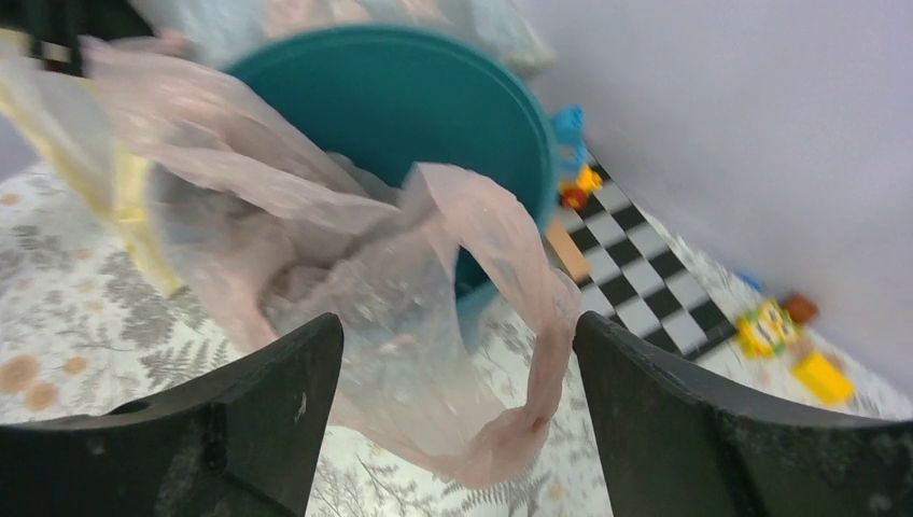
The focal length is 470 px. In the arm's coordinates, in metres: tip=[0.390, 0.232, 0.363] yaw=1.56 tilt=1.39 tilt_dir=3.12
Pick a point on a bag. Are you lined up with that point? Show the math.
Bag: pixel (229, 27)
Where the gripper would land if lowered vertically: (447, 458)
Error right in the image ≈ -0.182 m
Error up in the image ≈ 0.289 m
Image right, in the arm's axes = (cos(yaw), sin(yaw)) = (cos(1.56), sin(1.56)) = (0.011, 1.000)
Image up, in the arm's axes = (-sin(yaw), cos(yaw)) = (-1.000, 0.011)
Move = error right × image right + error up × image up = -0.182 × (0.011, 1.000) + 0.289 × (-1.000, 0.011) = (-0.291, -0.179) m
Goal = tip + move = (0.390, 0.232) + (-0.291, -0.179) = (0.099, 0.053) m
Distance to move = √((-0.291)² + (-0.179)²) = 0.342 m
Lined up (within 0.02 m)? 0.342 ≥ 0.02, so no
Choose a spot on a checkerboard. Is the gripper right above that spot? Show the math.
Checkerboard: pixel (642, 290)
Where the gripper would land if lowered vertically: (447, 458)
Error right in the image ≈ 0.213 m
Error up in the image ≈ 0.170 m
Image right, in the arm's axes = (cos(yaw), sin(yaw)) = (cos(1.56), sin(1.56)) = (0.011, 1.000)
Image up, in the arm's axes = (-sin(yaw), cos(yaw)) = (-1.000, 0.011)
Move = error right × image right + error up × image up = 0.213 × (0.011, 1.000) + 0.170 × (-1.000, 0.011) = (-0.168, 0.215) m
Goal = tip + move = (0.390, 0.232) + (-0.168, 0.215) = (0.222, 0.447) m
Distance to move = √((-0.168)² + 0.215²) = 0.273 m
Lined up (within 0.02 m)? 0.273 ≥ 0.02, so no
